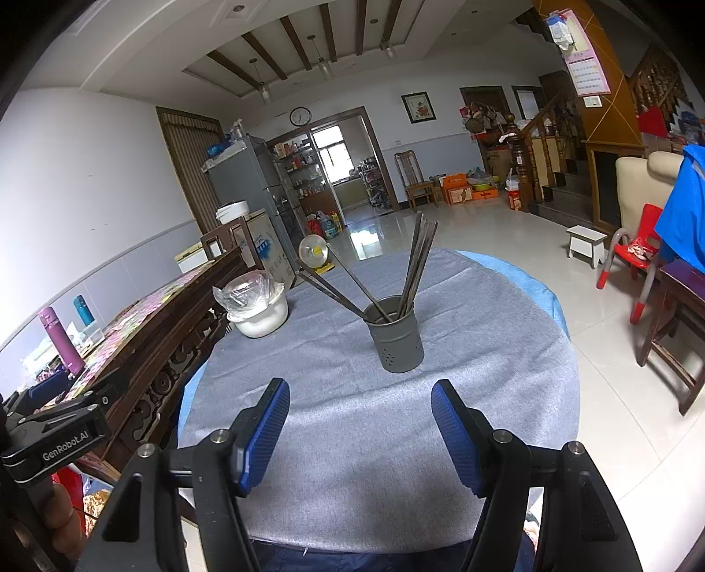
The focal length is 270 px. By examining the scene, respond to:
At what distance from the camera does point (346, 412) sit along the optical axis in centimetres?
38.4

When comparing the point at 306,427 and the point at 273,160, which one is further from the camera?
the point at 273,160

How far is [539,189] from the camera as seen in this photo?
235.1 cm

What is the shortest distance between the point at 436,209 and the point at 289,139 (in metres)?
2.683

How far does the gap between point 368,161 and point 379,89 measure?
1382 mm

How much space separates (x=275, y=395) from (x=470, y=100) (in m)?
5.400

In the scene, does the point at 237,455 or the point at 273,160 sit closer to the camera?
the point at 237,455

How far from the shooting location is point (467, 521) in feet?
0.629

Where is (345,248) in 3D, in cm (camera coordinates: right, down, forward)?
(-14.8, -80.4, 343.9)

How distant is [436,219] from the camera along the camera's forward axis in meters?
3.331

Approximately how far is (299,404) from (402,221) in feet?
12.292

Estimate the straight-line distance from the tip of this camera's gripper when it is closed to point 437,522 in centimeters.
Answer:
20.7

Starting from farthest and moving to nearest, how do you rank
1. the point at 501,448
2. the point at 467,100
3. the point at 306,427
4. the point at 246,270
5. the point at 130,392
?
the point at 467,100
the point at 246,270
the point at 130,392
the point at 306,427
the point at 501,448

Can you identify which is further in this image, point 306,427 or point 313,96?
point 313,96

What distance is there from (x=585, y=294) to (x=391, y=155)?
3847 millimetres

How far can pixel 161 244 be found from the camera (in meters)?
1.735

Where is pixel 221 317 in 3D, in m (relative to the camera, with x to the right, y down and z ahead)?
(-0.475, 0.025, 0.873)

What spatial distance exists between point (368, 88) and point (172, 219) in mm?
3718

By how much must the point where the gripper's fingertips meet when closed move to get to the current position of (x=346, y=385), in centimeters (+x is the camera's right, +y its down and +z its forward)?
(-1.8, 8.7, 31.1)

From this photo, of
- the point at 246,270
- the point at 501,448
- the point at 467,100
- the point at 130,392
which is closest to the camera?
the point at 501,448

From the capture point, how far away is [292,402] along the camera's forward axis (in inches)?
17.33

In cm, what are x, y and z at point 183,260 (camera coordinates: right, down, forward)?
(-129.2, -37.6, 171.5)

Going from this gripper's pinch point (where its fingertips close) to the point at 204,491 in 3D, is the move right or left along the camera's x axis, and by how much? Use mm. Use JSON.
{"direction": "left", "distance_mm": 40}

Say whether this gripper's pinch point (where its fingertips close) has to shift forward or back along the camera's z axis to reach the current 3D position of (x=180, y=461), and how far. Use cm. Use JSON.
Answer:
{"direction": "back", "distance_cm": 6.6}

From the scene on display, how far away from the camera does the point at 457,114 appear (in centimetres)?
357.4

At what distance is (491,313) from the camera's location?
0.459 metres

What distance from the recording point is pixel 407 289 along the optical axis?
1.276 feet
